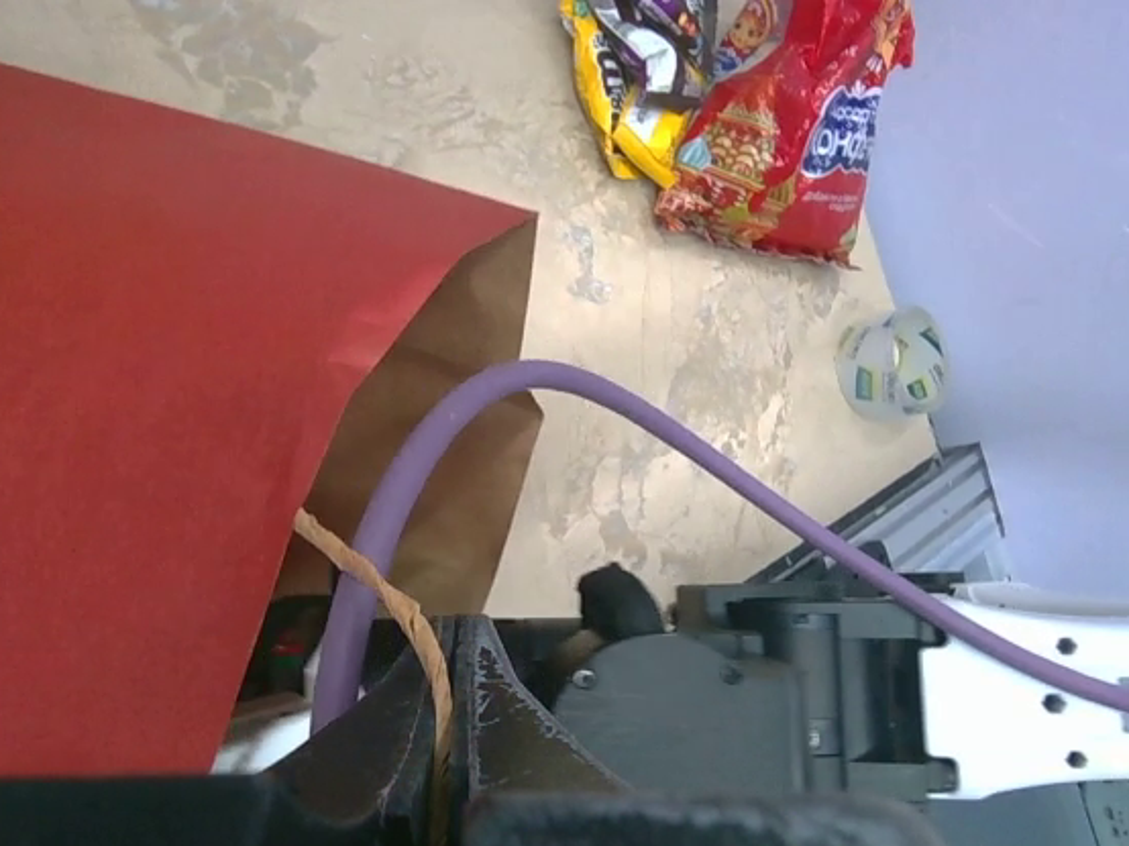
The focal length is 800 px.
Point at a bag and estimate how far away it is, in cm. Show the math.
Position in the image: (773, 153)
Edges: (711, 90), (873, 140)
Size in pixels = √((873 - 711)² + (140 - 90)²) = 170 px
Physical size ≈ 12.8 cm
Depth = focal length × physical size / size in pixels = 800 × 12.8 / 170 = 60.2 cm
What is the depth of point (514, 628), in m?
0.272
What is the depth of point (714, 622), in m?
0.264
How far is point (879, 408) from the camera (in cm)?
68.9
